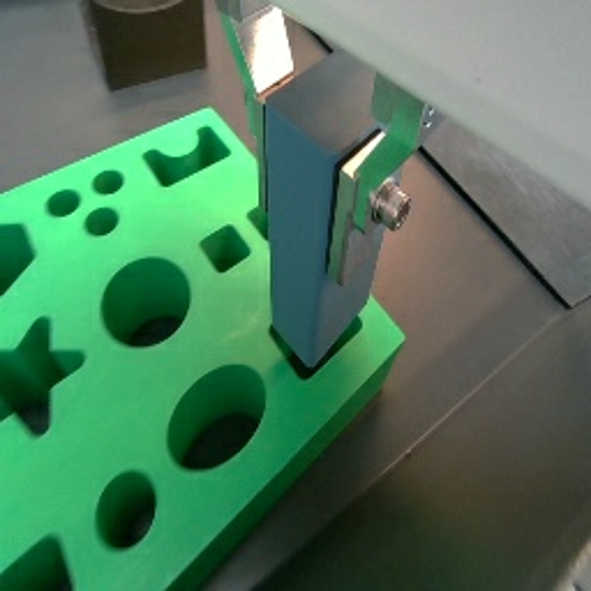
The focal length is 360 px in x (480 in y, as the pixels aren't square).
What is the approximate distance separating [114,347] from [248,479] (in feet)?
0.309

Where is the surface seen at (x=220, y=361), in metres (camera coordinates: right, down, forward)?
(-0.039, 0.027, 0.205)

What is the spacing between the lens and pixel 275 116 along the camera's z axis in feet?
0.382

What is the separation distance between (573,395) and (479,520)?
0.396 feet

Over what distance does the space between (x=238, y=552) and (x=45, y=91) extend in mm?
416

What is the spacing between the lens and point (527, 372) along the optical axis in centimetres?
28.0

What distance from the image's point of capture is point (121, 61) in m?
0.395

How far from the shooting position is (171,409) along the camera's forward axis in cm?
18.9

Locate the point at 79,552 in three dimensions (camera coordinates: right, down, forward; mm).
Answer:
(-91, 83, 155)

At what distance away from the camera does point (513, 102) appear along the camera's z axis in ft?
0.199

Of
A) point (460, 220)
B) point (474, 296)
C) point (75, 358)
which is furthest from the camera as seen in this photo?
point (460, 220)

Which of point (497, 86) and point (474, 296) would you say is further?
point (474, 296)

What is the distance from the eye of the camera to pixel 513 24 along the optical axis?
0.187 feet

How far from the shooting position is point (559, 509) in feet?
0.762

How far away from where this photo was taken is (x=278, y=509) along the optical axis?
8.54 inches

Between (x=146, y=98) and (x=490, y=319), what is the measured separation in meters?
0.394

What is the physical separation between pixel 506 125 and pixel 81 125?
0.416 m

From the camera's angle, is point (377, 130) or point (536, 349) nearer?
point (377, 130)

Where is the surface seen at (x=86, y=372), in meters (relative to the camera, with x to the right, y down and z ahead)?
(-0.109, 0.030, 0.194)

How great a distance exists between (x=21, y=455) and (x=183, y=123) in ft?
0.720

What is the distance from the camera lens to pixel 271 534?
0.210 meters

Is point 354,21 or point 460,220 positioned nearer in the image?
point 354,21

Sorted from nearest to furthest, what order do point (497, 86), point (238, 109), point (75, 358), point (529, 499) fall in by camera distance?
point (497, 86), point (75, 358), point (529, 499), point (238, 109)
